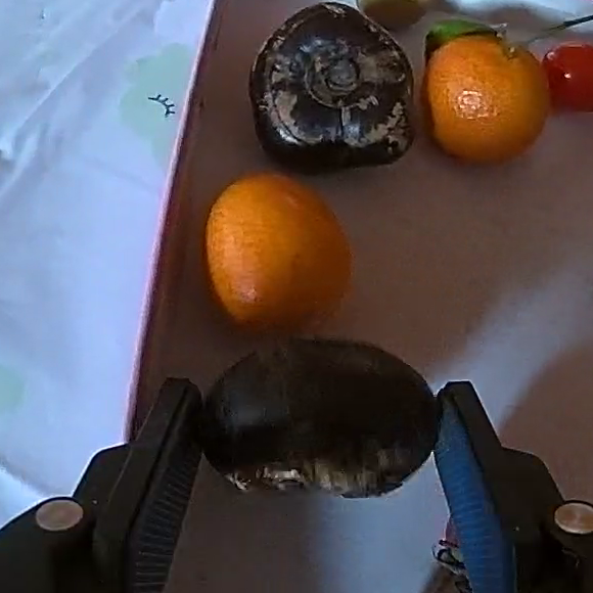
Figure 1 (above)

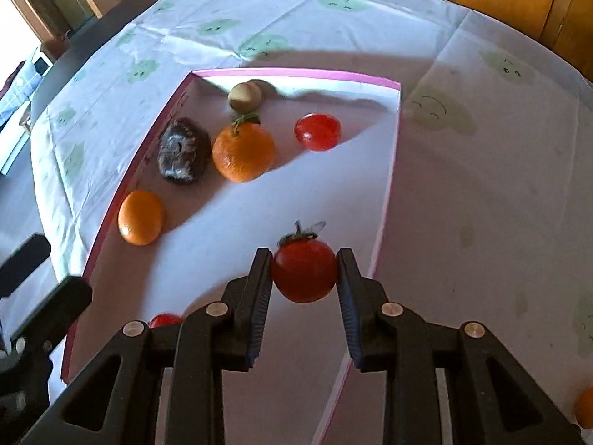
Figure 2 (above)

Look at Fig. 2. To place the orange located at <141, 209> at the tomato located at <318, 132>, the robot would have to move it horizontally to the right in the image.
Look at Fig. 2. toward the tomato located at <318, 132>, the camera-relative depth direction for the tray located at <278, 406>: farther
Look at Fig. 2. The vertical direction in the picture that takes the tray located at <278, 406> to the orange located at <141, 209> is up.
